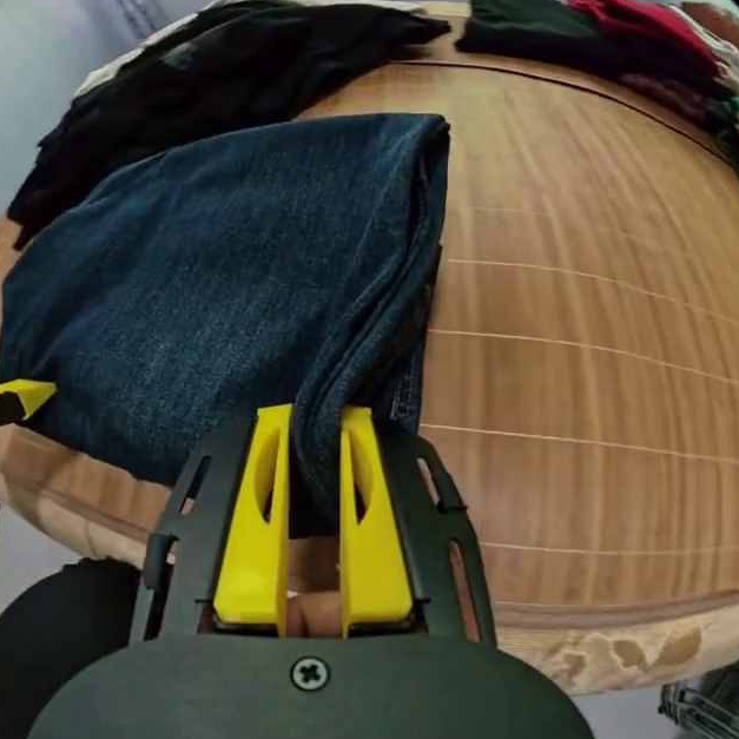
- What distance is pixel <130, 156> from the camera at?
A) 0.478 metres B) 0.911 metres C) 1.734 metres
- A
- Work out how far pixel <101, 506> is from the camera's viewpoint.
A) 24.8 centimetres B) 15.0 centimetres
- A
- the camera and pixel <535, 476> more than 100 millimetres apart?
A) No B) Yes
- B
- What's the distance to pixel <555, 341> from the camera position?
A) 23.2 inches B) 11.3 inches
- B
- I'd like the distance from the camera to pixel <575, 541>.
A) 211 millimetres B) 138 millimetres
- A
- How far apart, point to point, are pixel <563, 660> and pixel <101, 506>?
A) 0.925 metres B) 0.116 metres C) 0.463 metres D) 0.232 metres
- C
